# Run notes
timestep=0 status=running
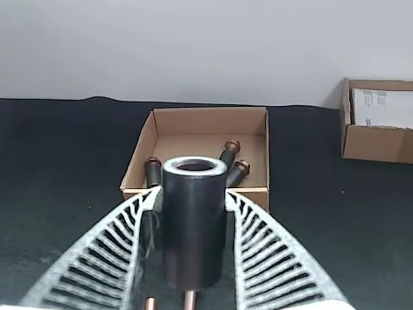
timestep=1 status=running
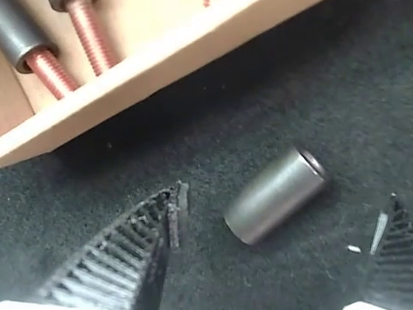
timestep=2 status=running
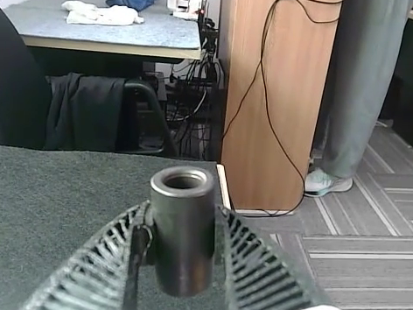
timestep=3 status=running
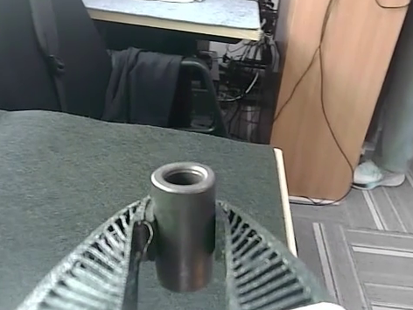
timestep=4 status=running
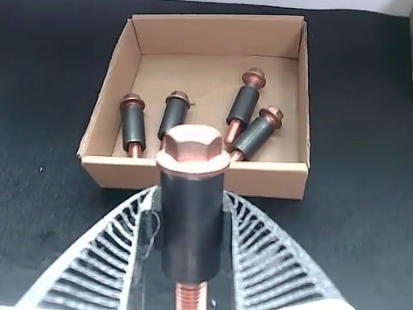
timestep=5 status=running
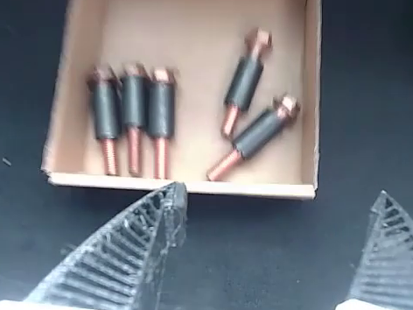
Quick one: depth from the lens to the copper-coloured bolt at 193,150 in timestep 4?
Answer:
Roughly 0.114 m.
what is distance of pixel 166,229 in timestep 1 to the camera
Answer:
0.115 m, roughly.
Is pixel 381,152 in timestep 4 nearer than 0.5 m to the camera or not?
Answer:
yep
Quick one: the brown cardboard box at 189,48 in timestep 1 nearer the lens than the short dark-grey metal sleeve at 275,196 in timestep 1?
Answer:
yep
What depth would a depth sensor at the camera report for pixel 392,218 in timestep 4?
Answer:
Its depth is about 0.278 m.
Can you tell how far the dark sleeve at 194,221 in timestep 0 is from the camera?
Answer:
It's roughly 0.117 m from the lens.
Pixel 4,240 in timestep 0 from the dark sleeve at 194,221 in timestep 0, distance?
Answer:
They're about 0.415 m apart.
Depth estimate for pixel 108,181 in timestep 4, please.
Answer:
The depth is 0.295 m.
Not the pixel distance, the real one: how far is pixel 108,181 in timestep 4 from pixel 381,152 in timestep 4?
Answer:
Around 0.207 m.
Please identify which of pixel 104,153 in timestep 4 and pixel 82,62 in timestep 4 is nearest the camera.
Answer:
Looks like pixel 104,153 in timestep 4.
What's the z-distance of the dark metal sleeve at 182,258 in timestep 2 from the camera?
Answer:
Around 0.119 m.
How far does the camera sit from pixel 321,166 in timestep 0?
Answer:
The depth is 0.487 m.
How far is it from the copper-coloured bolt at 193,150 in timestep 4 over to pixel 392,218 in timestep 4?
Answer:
0.214 m
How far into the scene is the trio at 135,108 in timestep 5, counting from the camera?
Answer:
0.269 m or so.
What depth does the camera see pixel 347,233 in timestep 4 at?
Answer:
Approximately 0.275 m.
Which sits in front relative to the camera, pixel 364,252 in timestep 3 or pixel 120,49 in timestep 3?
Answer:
Pixel 120,49 in timestep 3, it seems.
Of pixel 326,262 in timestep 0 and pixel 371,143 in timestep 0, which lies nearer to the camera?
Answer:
pixel 326,262 in timestep 0
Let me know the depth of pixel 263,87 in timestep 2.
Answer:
1.069 m or so.
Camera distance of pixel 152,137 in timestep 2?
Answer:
0.824 m.
